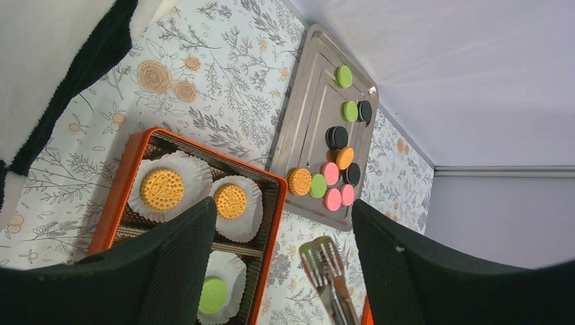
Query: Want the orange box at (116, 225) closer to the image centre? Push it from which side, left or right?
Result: left
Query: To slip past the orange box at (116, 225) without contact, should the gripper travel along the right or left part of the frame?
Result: right
